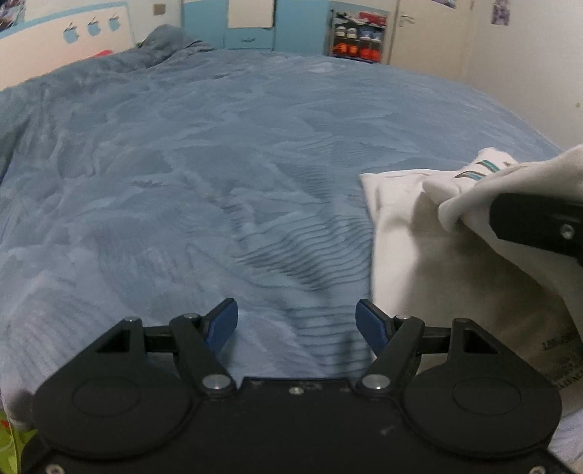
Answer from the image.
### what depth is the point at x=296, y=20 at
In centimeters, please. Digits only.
150.3

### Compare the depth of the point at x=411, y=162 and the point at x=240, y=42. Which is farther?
point at x=240, y=42

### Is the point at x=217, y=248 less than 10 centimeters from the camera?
no

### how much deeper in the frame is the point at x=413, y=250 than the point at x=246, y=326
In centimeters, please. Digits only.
3.7

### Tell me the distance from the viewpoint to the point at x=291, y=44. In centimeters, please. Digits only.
165.0

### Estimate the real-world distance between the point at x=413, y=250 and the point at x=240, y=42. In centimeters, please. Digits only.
214.4

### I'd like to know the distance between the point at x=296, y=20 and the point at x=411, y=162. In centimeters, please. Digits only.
191.5

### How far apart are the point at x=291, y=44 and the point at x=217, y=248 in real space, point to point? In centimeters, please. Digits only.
208.3

